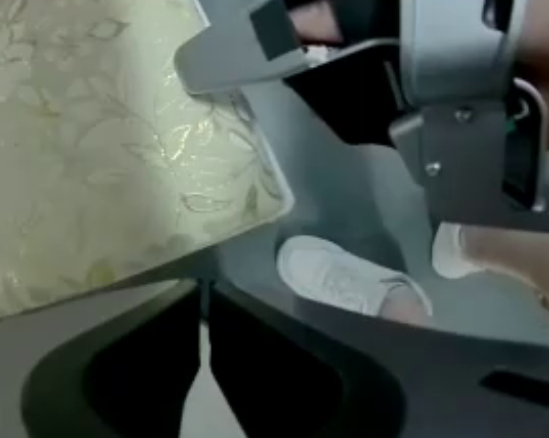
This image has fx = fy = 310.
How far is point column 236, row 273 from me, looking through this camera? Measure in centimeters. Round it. 66 centimeters
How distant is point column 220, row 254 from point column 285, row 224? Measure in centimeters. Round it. 15 centimeters
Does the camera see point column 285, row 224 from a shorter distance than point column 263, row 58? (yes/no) no
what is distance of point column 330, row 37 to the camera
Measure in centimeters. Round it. 10 centimeters
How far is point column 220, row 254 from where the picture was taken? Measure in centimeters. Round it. 65 centimeters
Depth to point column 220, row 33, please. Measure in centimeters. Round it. 11 centimeters
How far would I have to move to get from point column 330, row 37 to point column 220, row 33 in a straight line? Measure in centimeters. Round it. 5 centimeters
